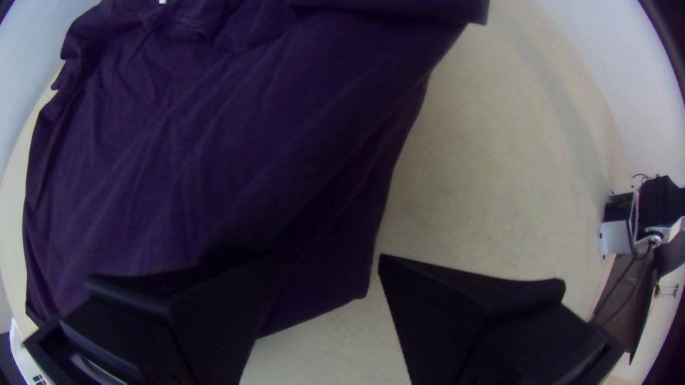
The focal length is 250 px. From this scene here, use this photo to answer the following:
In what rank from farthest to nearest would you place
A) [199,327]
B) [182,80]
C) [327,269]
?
[182,80] > [327,269] > [199,327]

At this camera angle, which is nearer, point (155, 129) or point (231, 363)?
point (231, 363)

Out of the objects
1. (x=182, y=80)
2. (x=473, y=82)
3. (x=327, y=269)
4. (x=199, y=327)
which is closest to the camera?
(x=199, y=327)

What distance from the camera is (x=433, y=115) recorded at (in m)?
0.162

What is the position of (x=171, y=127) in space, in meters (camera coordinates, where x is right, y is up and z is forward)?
(-0.106, 0.048, 0.142)

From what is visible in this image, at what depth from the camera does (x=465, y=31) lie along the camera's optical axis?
177mm

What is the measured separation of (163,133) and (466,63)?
25.5 centimetres

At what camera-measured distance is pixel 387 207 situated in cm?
15.3

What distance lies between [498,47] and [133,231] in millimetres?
371

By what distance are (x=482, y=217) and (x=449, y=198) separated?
34mm

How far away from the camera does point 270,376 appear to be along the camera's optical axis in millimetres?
136

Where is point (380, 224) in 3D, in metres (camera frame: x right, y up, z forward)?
(0.035, -0.017, 0.151)

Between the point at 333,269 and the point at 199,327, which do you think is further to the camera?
the point at 333,269

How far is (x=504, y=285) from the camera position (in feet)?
0.160

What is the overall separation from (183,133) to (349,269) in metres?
0.135

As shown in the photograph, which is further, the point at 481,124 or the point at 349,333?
the point at 481,124

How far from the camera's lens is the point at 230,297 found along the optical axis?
0.214 feet

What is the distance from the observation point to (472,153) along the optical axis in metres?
0.161

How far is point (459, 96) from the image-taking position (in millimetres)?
166

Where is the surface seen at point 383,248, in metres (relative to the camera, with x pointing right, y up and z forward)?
(0.037, -0.032, 0.150)

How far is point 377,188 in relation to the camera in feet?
0.464

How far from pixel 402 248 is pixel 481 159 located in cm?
9.5

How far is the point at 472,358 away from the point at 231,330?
2.72 inches
